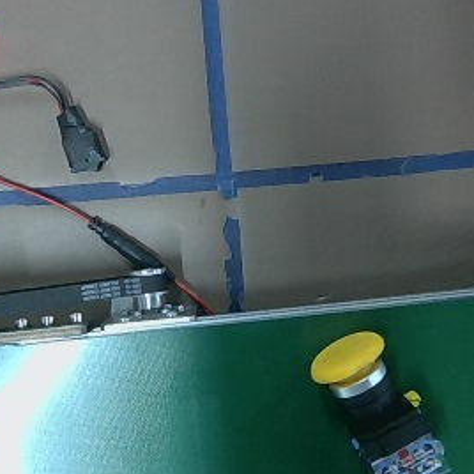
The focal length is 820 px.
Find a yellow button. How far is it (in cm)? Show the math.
Location: (349, 354)
Edges: (311, 371), (384, 344)
Size in pixels = √((384 - 311)² + (371 - 344)²) = 78 px
Physical size ≈ 3.9 cm
Depth = focal length · physical size / size in pixels = 820 · 3.9 / 78 = 41.0 cm
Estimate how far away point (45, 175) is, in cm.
48.5
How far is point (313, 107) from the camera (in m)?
0.478
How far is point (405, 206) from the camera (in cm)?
48.1
